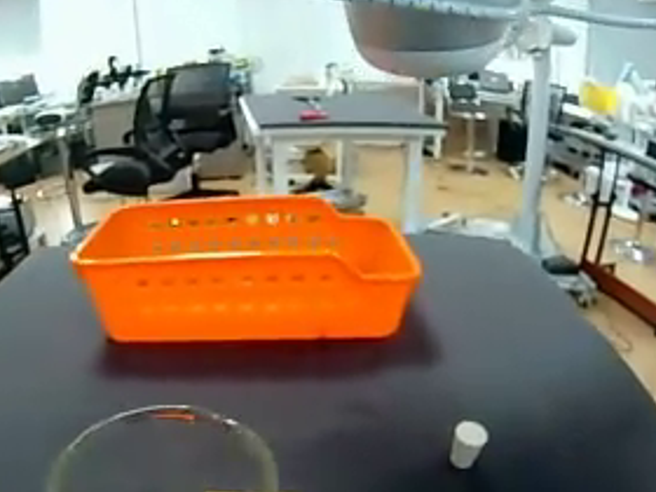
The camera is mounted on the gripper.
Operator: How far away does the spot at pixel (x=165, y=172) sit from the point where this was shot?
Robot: about 2.22 m
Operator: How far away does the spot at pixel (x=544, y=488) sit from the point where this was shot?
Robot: about 0.28 m
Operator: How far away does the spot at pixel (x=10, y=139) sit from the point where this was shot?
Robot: about 1.93 m
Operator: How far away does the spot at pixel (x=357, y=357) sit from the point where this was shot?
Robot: about 0.41 m
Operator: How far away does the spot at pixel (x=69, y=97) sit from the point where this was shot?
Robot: about 4.77 m
